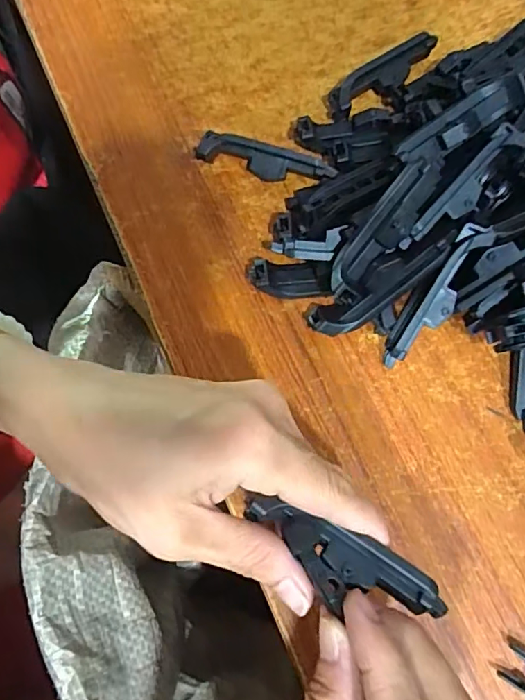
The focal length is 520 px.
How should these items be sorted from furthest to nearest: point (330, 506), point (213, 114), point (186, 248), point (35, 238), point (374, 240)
point (35, 238) > point (213, 114) > point (186, 248) > point (374, 240) > point (330, 506)

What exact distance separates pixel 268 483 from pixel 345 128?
0.213 m

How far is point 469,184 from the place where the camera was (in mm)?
235

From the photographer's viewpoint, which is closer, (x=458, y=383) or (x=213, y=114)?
(x=458, y=383)

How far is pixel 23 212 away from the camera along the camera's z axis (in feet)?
2.060

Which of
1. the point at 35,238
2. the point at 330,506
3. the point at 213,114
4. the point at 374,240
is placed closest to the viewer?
the point at 330,506

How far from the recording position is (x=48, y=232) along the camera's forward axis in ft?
2.081

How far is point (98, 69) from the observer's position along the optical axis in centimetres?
31.7

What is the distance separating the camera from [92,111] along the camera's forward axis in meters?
0.307

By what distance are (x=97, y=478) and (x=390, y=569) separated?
10.4 centimetres

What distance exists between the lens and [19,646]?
436 mm

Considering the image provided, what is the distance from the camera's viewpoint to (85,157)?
29.6cm

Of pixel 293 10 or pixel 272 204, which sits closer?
pixel 272 204

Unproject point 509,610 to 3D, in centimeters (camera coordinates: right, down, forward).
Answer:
(10.3, 10.9, 21.6)

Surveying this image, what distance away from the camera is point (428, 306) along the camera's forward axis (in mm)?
235

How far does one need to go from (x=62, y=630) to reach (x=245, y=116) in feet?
0.956

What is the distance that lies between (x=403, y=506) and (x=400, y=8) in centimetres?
30.2

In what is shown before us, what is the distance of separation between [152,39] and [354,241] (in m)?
0.200

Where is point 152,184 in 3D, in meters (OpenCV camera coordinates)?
(-0.061, -0.093, 0.291)

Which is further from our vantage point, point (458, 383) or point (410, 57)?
point (410, 57)

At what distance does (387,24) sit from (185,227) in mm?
186

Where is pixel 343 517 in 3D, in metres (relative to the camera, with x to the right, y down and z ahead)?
(0.027, 0.056, 0.172)

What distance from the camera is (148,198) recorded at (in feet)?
0.943
